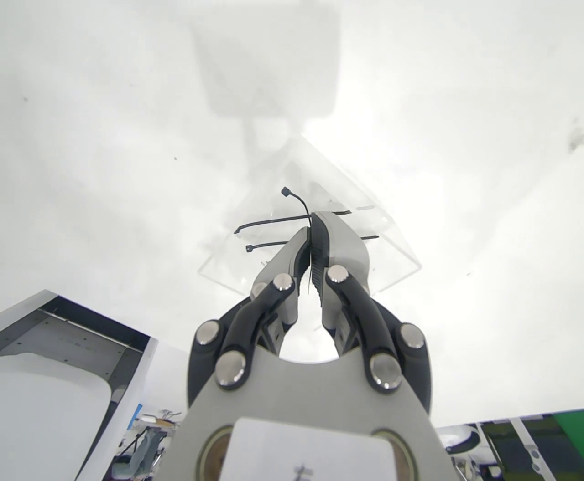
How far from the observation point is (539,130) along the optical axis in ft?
0.35

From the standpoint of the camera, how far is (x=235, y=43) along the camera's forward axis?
3.73 inches

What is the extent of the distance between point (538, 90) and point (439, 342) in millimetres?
243

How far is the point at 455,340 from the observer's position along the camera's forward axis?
228mm

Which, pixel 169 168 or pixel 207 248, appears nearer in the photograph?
pixel 169 168

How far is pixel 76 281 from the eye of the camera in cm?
19.6

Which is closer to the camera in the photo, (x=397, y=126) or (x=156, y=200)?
(x=397, y=126)

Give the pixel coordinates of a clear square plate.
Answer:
[392,255]

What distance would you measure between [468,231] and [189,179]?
0.20 m

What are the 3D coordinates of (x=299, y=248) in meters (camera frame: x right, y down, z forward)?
(-0.005, 0.011, 0.100)

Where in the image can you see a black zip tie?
(286,191)

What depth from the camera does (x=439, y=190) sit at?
0.13 metres

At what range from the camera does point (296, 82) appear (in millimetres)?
102

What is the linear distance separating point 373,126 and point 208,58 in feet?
0.29

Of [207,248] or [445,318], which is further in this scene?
[445,318]

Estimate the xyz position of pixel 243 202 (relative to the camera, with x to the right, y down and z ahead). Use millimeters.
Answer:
(-46, -15, 142)

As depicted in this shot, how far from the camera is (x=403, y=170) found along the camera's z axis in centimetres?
12.4

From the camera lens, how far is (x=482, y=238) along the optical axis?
150mm

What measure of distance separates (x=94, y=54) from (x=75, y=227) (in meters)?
0.13
